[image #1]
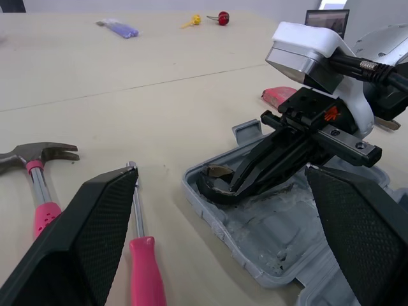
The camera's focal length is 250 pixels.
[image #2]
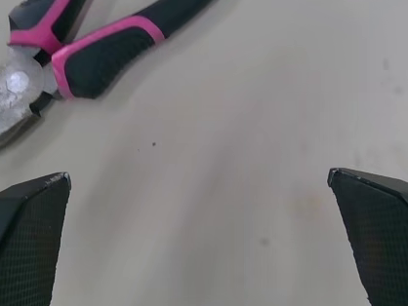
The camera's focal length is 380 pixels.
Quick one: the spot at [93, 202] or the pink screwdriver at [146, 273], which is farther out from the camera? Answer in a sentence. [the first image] It's the pink screwdriver at [146, 273].
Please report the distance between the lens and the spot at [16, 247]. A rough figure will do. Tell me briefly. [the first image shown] Looks like 17 cm.
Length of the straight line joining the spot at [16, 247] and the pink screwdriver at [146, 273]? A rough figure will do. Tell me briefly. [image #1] approx 10 cm
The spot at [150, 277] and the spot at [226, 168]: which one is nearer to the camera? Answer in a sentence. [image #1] The spot at [150, 277] is nearer.
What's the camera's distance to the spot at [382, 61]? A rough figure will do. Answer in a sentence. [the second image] It's roughly 15 cm from the lens.
